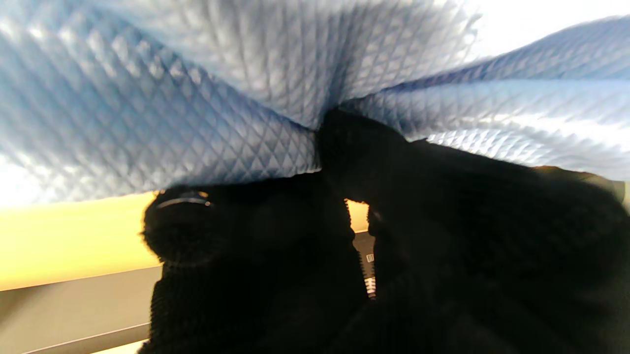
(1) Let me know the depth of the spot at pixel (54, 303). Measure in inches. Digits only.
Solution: 19.4
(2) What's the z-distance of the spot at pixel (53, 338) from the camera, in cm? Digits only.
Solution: 47.2
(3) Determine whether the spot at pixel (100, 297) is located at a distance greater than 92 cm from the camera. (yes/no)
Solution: no
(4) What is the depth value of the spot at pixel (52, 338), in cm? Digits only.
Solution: 47.2
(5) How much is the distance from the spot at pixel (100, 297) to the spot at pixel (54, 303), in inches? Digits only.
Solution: 3.0
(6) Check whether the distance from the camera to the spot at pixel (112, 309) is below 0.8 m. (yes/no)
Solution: yes
